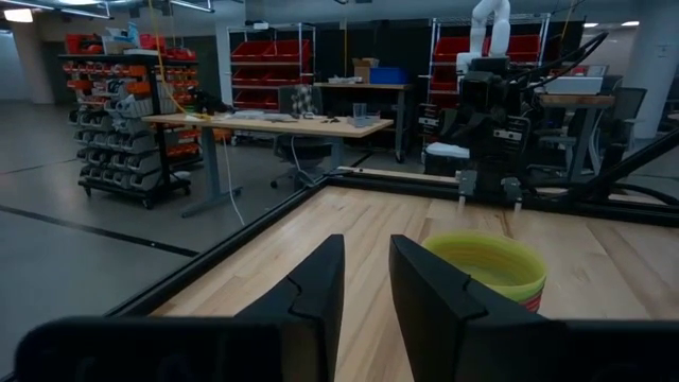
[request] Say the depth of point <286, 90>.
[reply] 3.61 m
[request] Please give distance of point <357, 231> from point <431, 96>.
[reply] 4.20 m
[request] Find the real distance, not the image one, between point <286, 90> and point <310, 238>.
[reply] 3.30 m
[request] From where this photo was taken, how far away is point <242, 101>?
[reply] 5.58 m
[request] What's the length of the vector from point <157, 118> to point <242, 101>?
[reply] 2.73 m
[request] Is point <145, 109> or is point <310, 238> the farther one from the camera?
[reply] point <145, 109>
